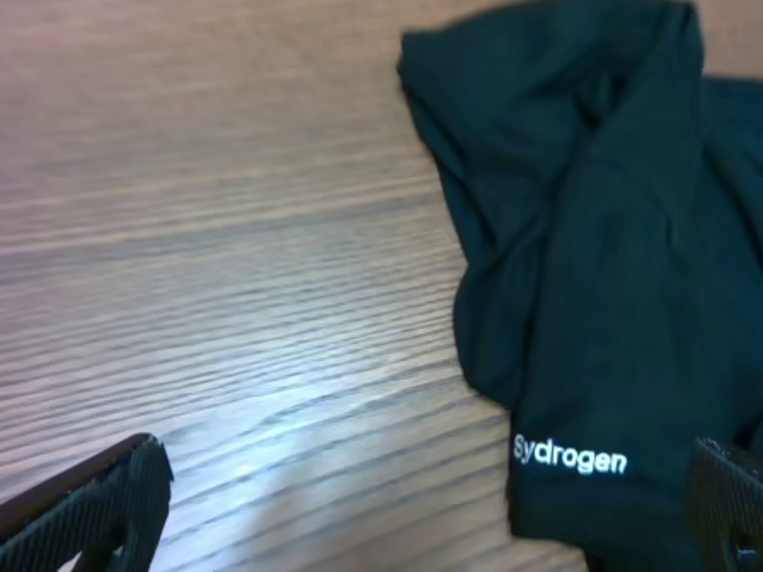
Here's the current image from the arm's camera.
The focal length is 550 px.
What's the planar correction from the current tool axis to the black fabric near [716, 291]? Right 14.6 centimeters and down 5.8 centimeters.
